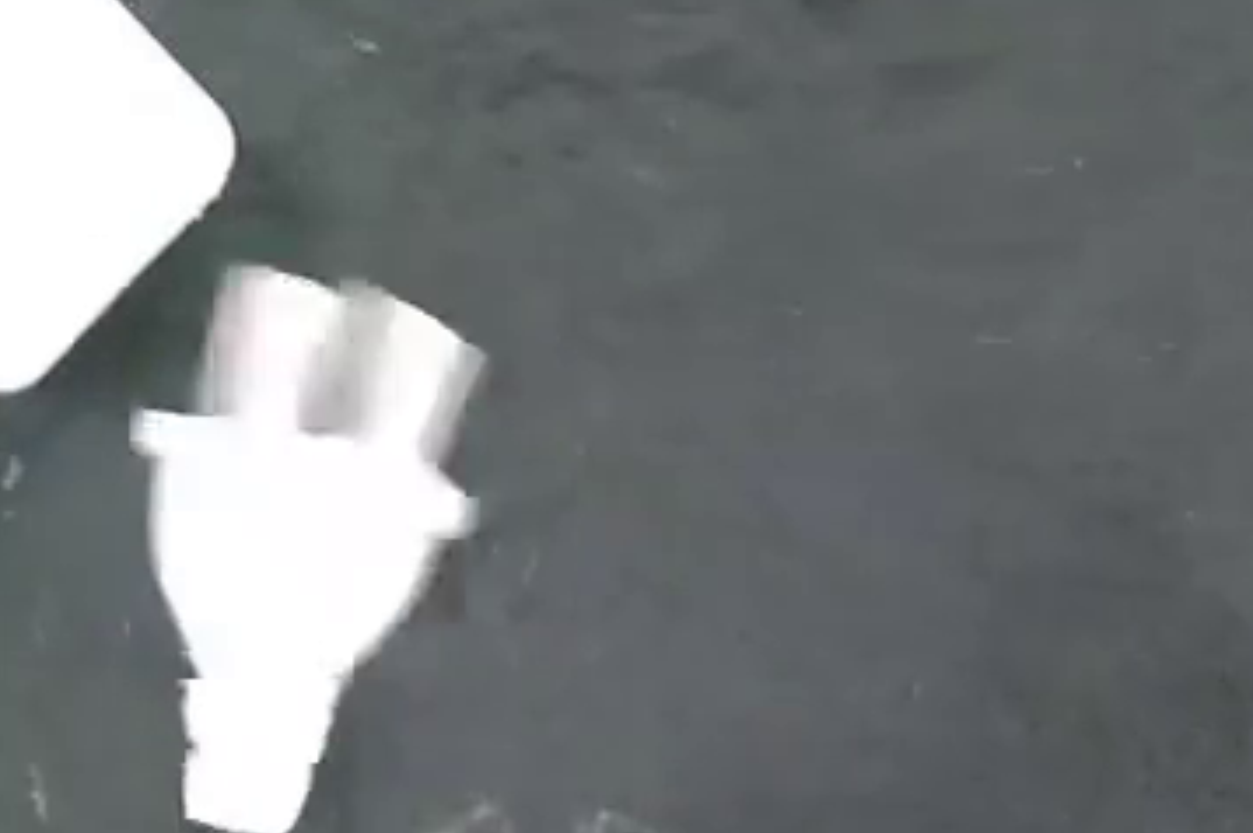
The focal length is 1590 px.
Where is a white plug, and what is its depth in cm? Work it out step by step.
Location: (306, 502)
Edges: (156, 476), (400, 621)
Size in pixels = sqrt((400 - 156)^2 + (621 - 476)^2) = 284 px
Real size: about 2.8 cm
Depth = focal length * real size / size in pixels = 1590 * 2.8 / 284 = 15.7 cm
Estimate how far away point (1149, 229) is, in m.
0.184
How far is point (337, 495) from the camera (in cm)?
15.3
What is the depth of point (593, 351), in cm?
16.6
